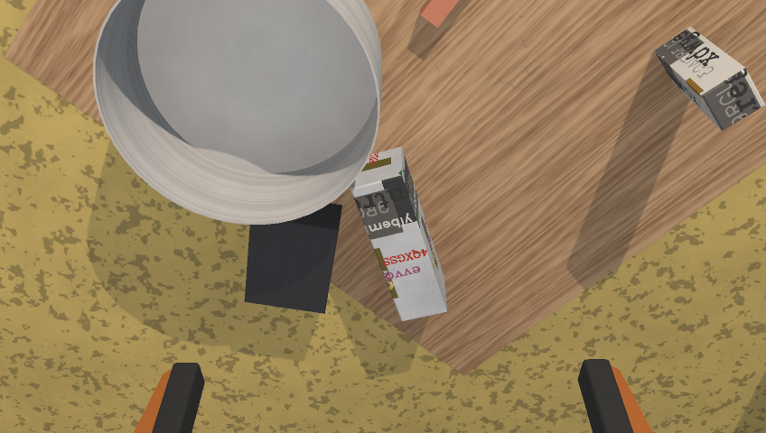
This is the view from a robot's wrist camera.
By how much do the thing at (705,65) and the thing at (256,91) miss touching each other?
13.9 centimetres
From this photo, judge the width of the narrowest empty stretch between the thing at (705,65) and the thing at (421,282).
14.0 centimetres
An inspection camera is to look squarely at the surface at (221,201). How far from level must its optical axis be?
0°
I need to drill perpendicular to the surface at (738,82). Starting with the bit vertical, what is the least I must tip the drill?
0°
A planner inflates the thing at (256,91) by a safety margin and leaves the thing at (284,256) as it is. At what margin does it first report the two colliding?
1.5 centimetres
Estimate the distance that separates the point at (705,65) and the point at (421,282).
18.2 centimetres
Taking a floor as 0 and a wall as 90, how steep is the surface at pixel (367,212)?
0°
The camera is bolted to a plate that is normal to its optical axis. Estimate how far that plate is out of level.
33°
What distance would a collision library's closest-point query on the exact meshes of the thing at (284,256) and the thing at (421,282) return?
1.7 centimetres
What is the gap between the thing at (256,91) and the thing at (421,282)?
0.9 centimetres
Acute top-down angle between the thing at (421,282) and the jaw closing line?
74°
